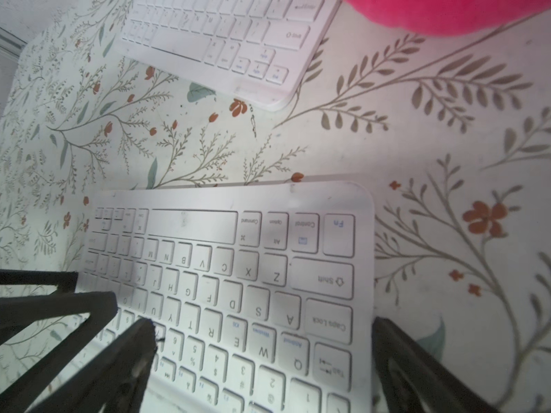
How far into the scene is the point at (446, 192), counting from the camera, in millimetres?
Close to 101 mm.
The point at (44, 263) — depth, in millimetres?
It's about 251 mm away.
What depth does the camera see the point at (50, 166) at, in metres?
0.290 m from the camera.
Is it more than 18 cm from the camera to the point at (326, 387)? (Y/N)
N
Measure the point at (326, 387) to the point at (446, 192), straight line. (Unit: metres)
Just about 0.095 m.
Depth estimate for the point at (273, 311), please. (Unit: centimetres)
Somewhere near 12.3 cm.
